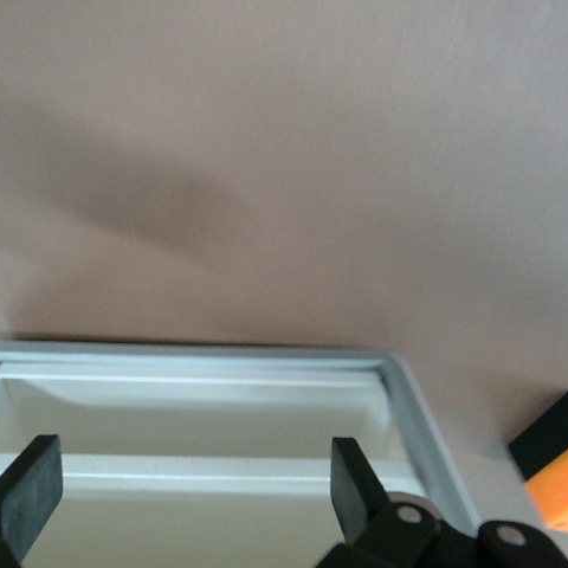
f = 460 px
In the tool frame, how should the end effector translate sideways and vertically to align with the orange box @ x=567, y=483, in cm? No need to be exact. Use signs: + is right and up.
25, -9
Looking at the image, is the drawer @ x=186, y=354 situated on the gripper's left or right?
left
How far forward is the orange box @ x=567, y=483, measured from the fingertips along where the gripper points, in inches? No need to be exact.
6
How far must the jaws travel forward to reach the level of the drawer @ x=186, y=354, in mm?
136
